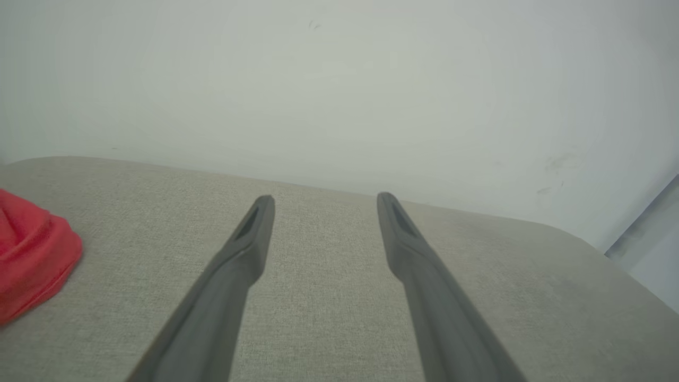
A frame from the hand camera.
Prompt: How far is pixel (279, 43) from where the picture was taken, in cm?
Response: 49.0 cm.

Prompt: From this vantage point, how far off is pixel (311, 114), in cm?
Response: 56.4 cm.

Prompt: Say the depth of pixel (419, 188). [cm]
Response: 69.4 cm.

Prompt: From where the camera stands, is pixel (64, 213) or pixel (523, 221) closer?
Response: Pixel (64, 213).

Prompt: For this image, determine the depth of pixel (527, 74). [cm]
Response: 58.3 cm.

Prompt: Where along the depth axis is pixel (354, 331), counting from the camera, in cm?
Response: 23.4 cm.

